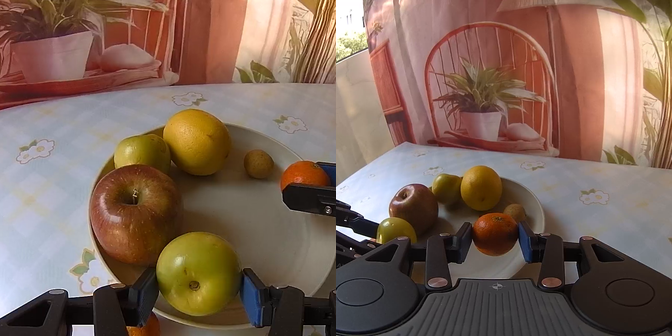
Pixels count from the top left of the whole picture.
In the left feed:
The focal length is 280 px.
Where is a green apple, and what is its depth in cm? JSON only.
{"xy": [198, 272], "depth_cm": 13.1}
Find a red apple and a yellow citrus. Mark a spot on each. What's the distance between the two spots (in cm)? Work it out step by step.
Red apple: pixel (134, 212), depth ≈ 14.9 cm
Yellow citrus: pixel (198, 141), depth ≈ 20.3 cm
Gap in the image plane ≈ 6.2 cm
Depth gap = 20.3 - 14.9 = 5.4 cm
Total distance = sqrt(gap in the image plane^2 + depth gap^2) = sqrt(6.2^2 + 5.4^2) = 8.2 cm
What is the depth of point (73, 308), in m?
0.09
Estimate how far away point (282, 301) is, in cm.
8.7
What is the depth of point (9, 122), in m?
0.27
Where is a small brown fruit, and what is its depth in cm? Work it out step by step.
Pixel: (258, 164)
Edges: (243, 164), (274, 164)
Apparent size = 274 - 243 = 31 px
Physical size ≈ 2.6 cm
Depth = focal length * physical size / apparent size = 280 * 2.6 / 31 = 23.5 cm
